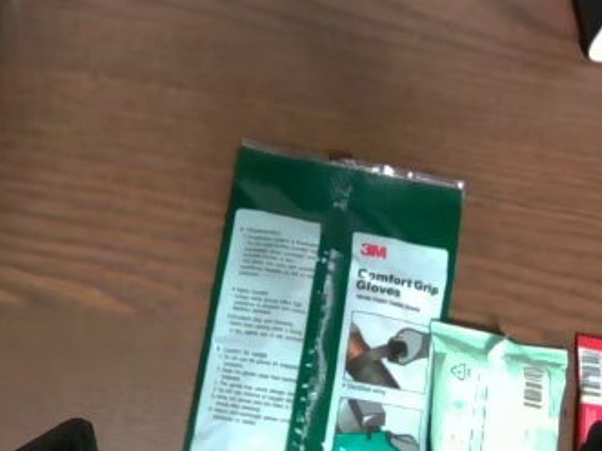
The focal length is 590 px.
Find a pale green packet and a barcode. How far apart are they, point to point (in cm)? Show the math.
Pale green packet: at (501, 379), depth ≈ 32.8 cm
Barcode: at (593, 379), depth ≈ 34.9 cm
Difference in the image plane ≈ 6.1 cm
Depth difference = 34.9 - 32.8 = 2.1 cm
Distance = sqrt(difference in the image plane^2 + depth difference^2) = sqrt(6.1^2 + 2.1^2) = 6.5 cm
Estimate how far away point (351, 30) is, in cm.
39.2
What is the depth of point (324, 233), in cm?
34.9
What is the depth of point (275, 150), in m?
0.364
